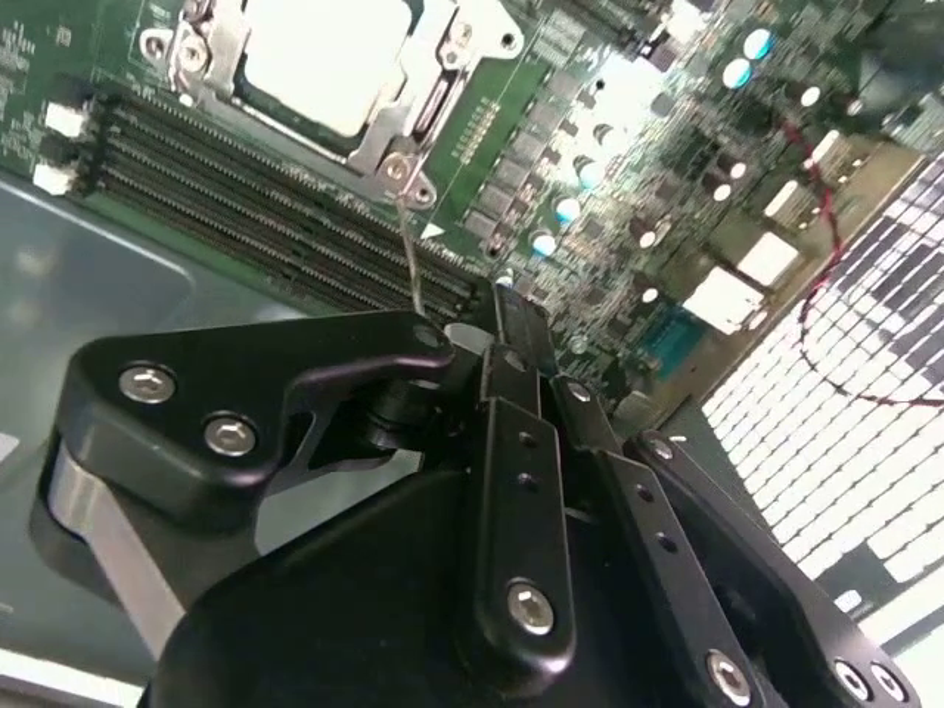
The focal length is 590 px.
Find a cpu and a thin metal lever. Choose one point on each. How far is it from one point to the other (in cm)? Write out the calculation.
Cpu: pixel (319, 59), depth ≈ 17.9 cm
Thin metal lever: pixel (406, 238), depth ≈ 21.6 cm
Offset in the image plane ≈ 5.3 cm
Depth offset = 21.6 − 17.9 = 3.7 cm
Straight-line distance = √(offset in the image plane² + depth offset²) = √(5.3² + 3.7²) = 6.5 cm
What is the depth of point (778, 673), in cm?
8.3
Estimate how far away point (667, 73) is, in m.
0.19
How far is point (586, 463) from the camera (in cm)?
10.1
